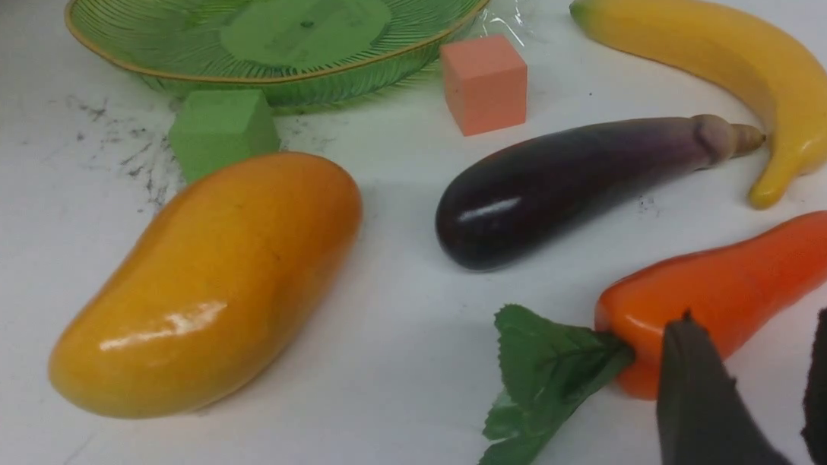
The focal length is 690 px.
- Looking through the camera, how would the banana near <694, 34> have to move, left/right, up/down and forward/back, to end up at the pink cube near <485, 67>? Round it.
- 11 cm left, 2 cm down, 3 cm back
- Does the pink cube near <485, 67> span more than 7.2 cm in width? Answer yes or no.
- no
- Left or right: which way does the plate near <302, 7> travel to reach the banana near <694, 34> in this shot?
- right
